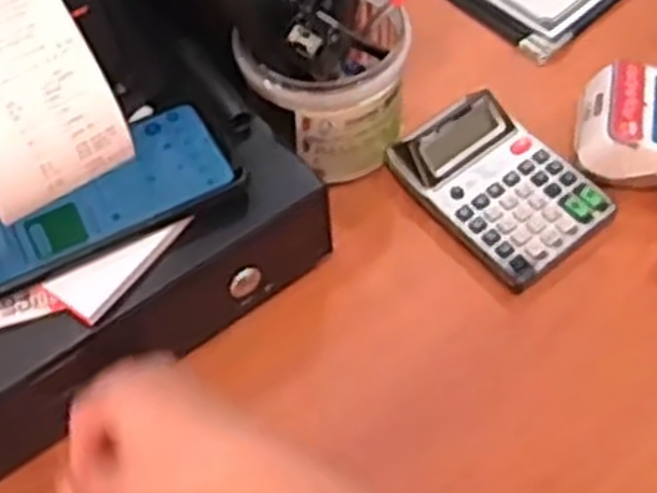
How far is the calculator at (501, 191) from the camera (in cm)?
64.1
